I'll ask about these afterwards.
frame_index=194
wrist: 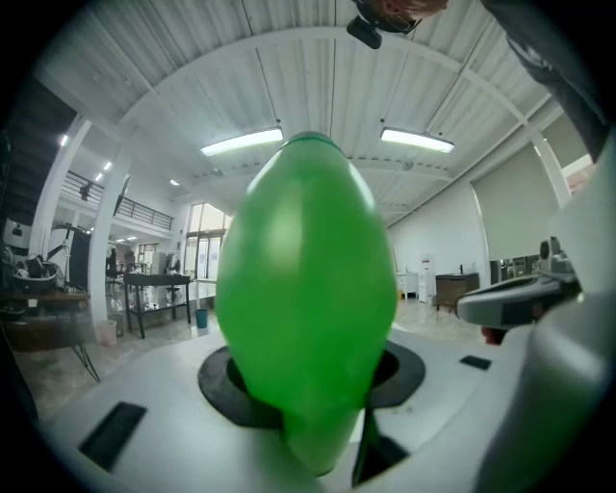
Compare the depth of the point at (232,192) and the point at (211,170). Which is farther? point at (232,192)
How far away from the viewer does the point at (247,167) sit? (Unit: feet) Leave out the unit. 8.0
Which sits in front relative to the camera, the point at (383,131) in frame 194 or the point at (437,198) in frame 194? point at (383,131) in frame 194
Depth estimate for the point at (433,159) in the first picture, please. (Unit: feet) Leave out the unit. 6.8
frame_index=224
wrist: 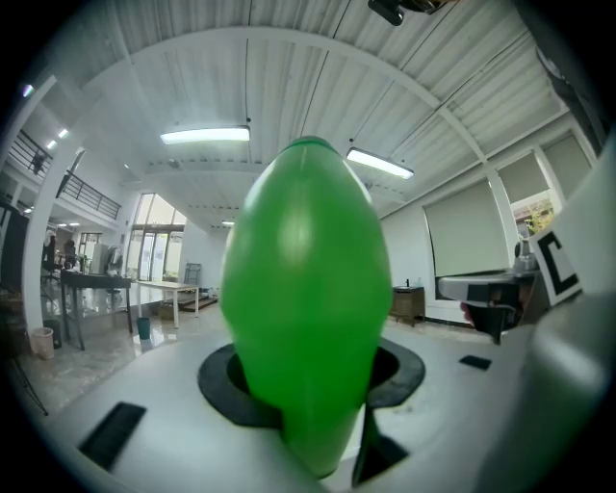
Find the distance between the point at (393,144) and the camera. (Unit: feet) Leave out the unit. 5.7
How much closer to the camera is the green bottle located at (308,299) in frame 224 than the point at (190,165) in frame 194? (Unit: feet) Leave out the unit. 6.8
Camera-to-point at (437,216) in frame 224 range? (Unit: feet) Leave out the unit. 8.7
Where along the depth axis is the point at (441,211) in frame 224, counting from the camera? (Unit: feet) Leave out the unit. 8.5
